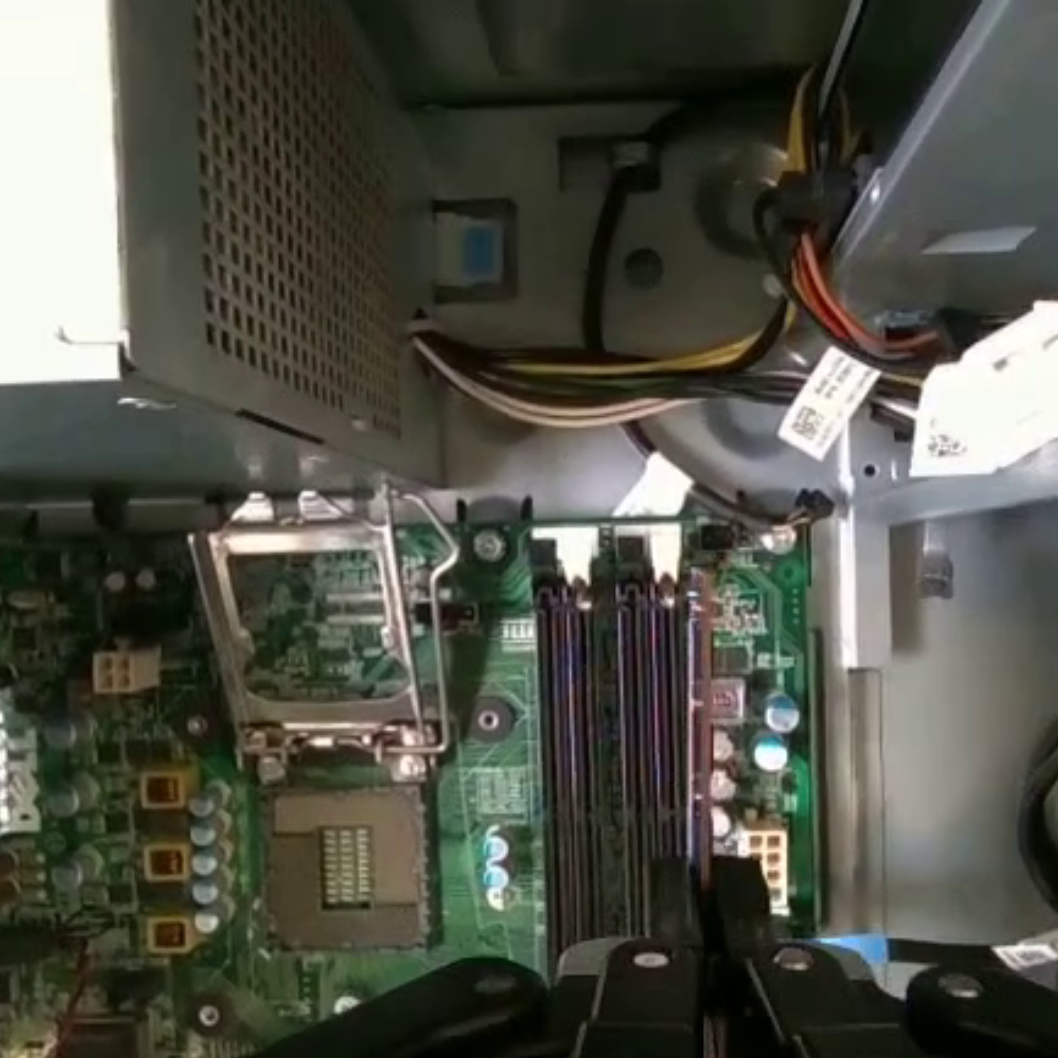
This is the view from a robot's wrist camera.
If the left and right halves of the photo were swapped, would the empty processor socket end up in the left half?
no
Moving the center of a region of interest from the thin dark strip over to the empty processor socket, is the horizontal move to the right or left?
left
